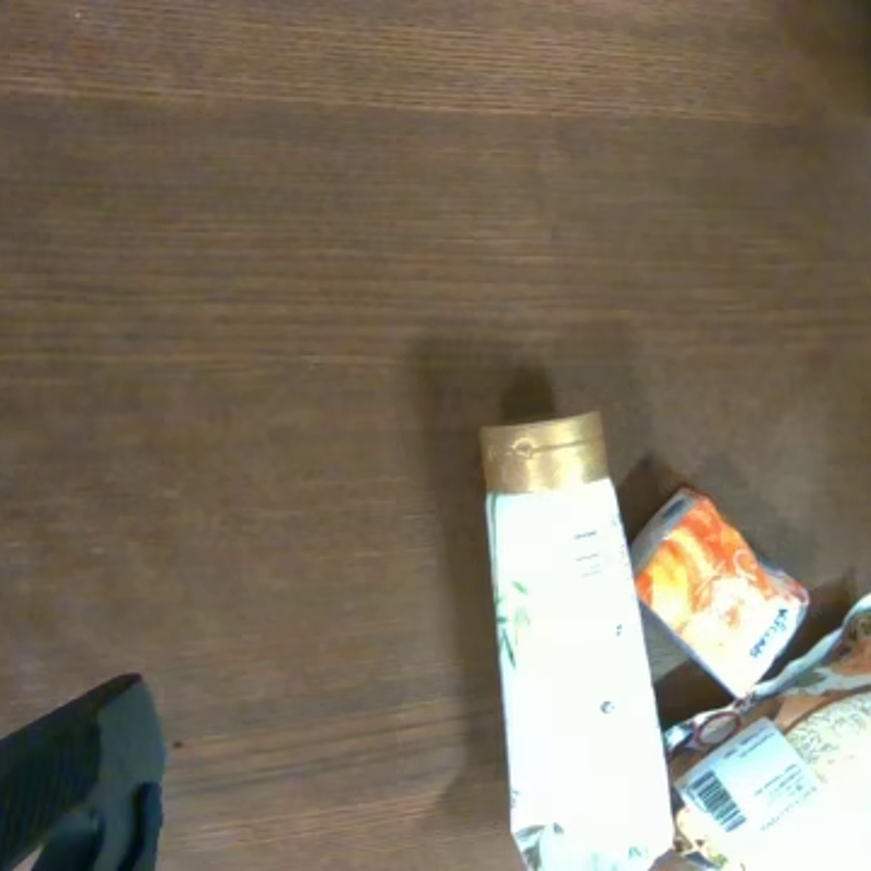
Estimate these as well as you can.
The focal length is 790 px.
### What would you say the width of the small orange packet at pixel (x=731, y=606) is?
approx. 4.9 centimeters

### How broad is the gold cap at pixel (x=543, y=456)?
approx. 2.5 centimeters

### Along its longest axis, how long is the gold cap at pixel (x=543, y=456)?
approx. 4.4 centimeters

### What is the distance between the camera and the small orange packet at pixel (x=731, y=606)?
approx. 32.4 centimeters

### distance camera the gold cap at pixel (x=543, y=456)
approx. 28.7 centimeters

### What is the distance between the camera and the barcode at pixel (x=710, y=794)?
approx. 32.0 centimeters

